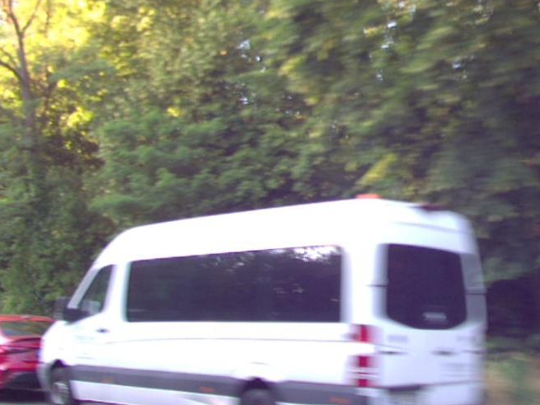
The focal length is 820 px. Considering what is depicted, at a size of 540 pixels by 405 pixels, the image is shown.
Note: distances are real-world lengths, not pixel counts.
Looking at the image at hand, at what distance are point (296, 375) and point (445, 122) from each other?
794 centimetres

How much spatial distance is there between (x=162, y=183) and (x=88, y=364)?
15.9 metres

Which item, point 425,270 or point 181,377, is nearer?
point 425,270

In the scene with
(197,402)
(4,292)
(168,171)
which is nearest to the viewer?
(197,402)

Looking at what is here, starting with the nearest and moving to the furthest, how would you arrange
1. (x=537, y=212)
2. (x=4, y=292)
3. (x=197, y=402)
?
(x=197, y=402) < (x=537, y=212) < (x=4, y=292)

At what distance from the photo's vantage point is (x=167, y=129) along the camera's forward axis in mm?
24528

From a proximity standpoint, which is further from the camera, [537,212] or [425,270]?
[537,212]

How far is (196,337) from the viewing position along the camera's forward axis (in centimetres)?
941

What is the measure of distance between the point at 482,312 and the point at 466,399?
3.21 feet

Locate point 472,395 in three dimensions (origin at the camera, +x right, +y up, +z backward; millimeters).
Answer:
(2137, -1972, -8364)

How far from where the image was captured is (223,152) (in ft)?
81.1

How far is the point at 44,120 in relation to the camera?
3400 centimetres

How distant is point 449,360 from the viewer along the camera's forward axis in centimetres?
809

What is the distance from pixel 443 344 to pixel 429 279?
680 millimetres

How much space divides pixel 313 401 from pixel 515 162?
6.45m

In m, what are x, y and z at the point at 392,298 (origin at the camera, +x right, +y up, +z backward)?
(1.17, -0.88, -7.72)

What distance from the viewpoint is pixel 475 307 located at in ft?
28.1

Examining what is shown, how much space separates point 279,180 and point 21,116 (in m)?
9.16

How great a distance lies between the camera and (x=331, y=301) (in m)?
7.71

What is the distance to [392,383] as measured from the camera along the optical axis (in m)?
7.57

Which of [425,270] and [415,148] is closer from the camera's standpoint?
[425,270]

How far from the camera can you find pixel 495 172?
12.7 metres

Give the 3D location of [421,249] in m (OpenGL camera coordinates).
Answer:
(1.52, -0.45, -8.09)
